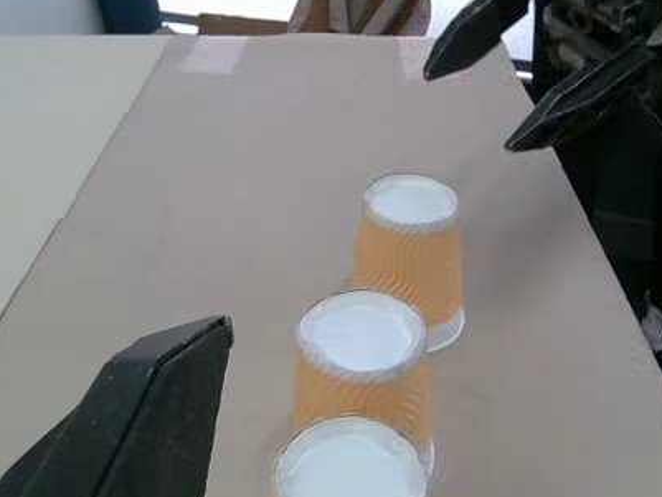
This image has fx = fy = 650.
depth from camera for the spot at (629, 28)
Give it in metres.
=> approximately 0.281 metres
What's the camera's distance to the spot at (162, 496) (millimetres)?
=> approximately 73 millimetres
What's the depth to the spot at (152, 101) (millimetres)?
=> approximately 648 millimetres
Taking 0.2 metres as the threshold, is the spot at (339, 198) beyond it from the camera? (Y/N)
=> Y
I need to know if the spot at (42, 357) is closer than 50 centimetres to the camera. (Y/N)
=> Y
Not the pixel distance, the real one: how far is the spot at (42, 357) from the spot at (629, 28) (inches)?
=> approximately 13.4 inches
